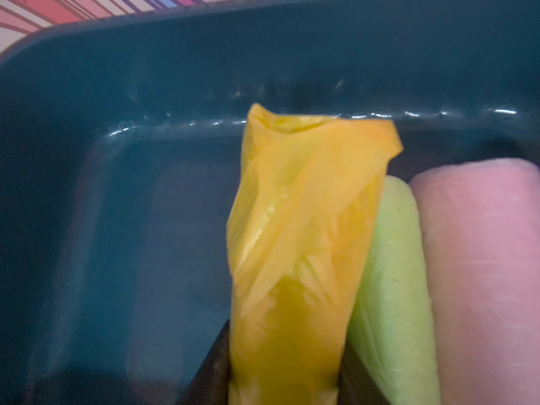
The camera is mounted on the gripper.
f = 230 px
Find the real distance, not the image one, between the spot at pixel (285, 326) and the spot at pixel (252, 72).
Approximately 13.4cm
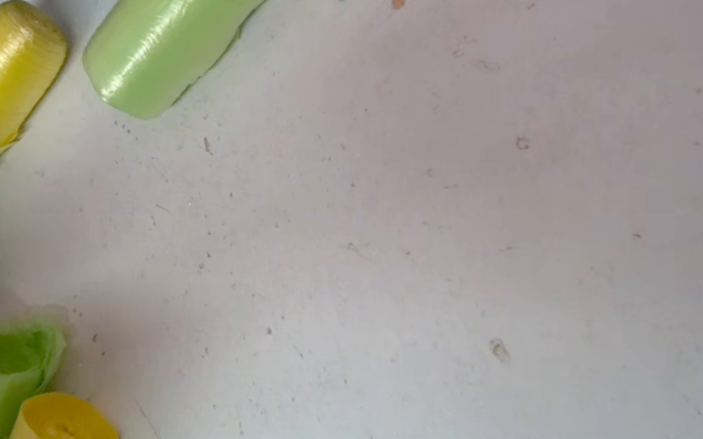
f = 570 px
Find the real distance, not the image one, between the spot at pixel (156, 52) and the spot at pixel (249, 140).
Approximately 5.9cm
